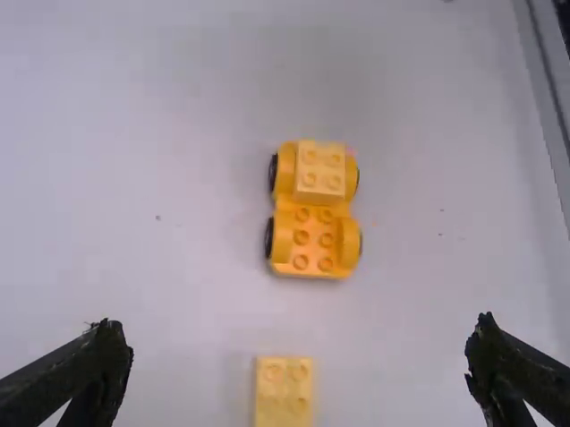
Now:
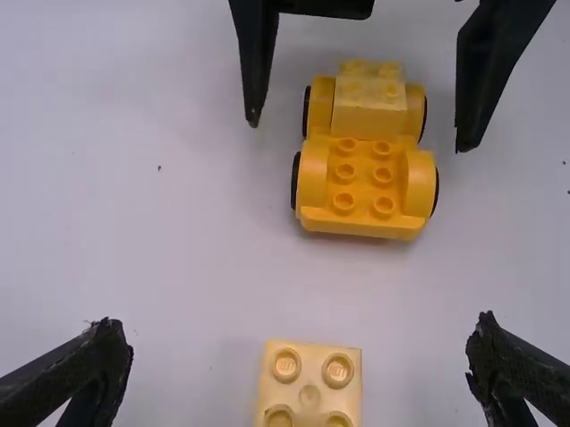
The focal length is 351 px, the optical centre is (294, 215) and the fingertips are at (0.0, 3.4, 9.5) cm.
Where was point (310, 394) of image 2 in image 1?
[287, 387]
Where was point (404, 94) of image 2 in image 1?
[344, 178]
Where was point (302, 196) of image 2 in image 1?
[276, 256]
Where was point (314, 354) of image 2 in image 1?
[288, 364]
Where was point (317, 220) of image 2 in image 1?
[284, 272]
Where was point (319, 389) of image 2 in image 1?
[292, 384]
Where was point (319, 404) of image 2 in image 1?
[292, 392]
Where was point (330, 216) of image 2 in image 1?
[292, 269]
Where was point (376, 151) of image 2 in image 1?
[323, 218]
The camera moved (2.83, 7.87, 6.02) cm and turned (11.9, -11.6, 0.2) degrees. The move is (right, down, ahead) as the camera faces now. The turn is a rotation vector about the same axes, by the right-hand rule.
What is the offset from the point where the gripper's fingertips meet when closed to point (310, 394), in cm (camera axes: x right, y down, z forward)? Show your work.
In image 1: (287, 387)
Lens distortion: small
Without the rotation = (287, 387) rotated by (-11.9, 11.6, -0.2) degrees = (364, 494)
Parallax in y = 494 − 394 = 100 px
Pixels from centre = 494 − 215 = 279 px
Depth = (focal length × move down − pixels from centre × move ahead) / parallax = (351 × 7.87 − 279 × 6.02) / 100 = (2762.37 − 1679.58) / 100 = 1082.79 / 100 = 10.8 cm
Right of the camera = (x − centre x) × depth / focal length = (310 − 294) × 10.8 / 351 = 0.5 cm
Down from the camera = (y − centre y) × depth / focal length = (394 − 215) × 10.8 / 351 = 5.5 cm
Offset = (right, down, depth) − fingertips = (0.5, 5.5, 10.8) − (0.0, 3.4, 9.5) = (0.5, 2.1, 1.3) cm
Is that point where the fingertips would close? no
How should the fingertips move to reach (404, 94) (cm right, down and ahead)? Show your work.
In image 1: (344, 178)
Lens distortion: small
Without the rotation = (344, 178) rotated by (-11.9, 11.6, -0.2) degrees = (420, 251)
Parallax in y = 251 − 94 = 157 px
Pixels from centre = 251 − 215 = 36 px
Depth = (focal length × move down − pixels from centre × move ahead) / parallax = (351 × 7.87 − 36 × 6.02) / 157 = (2762.37 − 216.72) / 157 = 2545.65 / 157 = 16.2 cm
Right of the camera = (x − centre x) × depth / focal length = (404 − 294) × 16.2 / 351 = 5.1 cm
Down from the camera = (y − centre y) × depth / focal length = (94 − 215) × 16.2 / 351 = -5.6 cm
Offset = (right, down, depth) − fingertips = (5.1, -5.6, 16.2) − (0.0, 3.4, 9.5) = (5.1, -9.0, 6.7) cm
Is that point where the fingertips would close? no
